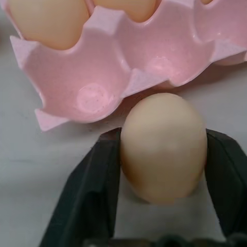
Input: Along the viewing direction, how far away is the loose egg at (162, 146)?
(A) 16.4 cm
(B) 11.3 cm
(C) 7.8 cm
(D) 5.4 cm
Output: (C) 7.8 cm
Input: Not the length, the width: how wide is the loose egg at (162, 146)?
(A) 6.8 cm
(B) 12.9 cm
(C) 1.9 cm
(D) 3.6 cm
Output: (D) 3.6 cm
